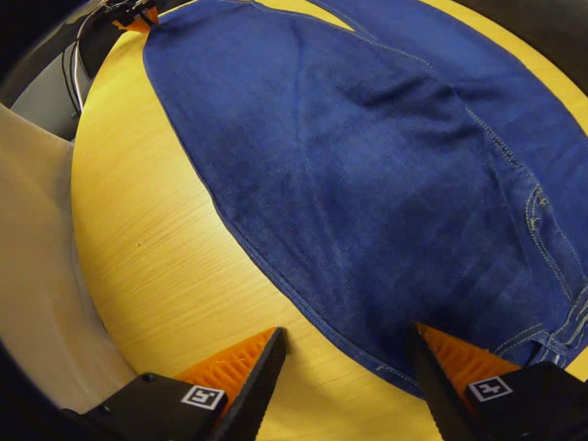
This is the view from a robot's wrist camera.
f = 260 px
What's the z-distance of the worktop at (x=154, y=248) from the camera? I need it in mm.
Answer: 161 mm
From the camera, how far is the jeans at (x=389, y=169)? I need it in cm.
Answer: 13.9 cm
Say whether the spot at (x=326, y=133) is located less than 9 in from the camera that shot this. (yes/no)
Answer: Yes
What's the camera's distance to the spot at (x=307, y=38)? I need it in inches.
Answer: 6.7 in
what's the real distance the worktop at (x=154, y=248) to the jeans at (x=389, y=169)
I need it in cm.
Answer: 16.9 cm
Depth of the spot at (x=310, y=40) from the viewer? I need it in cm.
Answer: 17.0 cm
